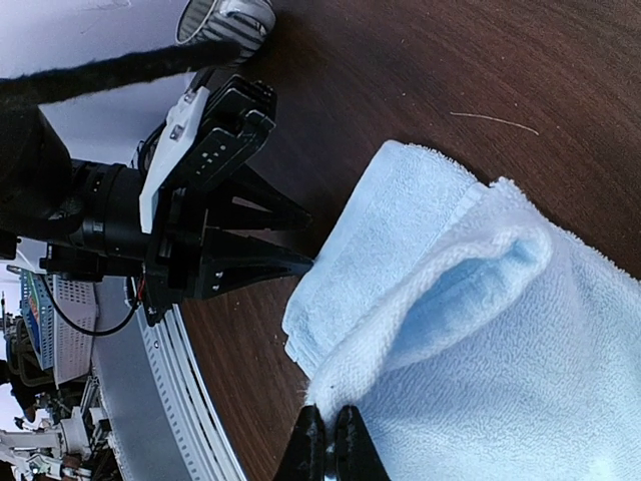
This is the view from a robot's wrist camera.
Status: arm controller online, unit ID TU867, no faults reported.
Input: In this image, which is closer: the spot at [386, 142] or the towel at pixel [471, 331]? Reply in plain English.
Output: Checking the spot at [386, 142] against the towel at pixel [471, 331], the one with less depth is the towel at pixel [471, 331].
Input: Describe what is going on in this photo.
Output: A gripper at the bottom edge is pinching a light blue towel and lifting part of it into a fold. The towel lies on a dark brown wooden surface, and another black robot arm is on the left. Baskets and some equipment can be seen in the background at the lower left.
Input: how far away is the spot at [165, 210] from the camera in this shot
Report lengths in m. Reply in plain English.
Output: The estimated depth of the spot at [165, 210] from the camera is 0.17 metres.
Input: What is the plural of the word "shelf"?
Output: Shelves
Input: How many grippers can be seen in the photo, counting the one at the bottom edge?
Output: Two grippers can be seen.
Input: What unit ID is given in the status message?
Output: TU867
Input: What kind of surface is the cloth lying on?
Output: It is lying on a dark brown surface with a wood grain.
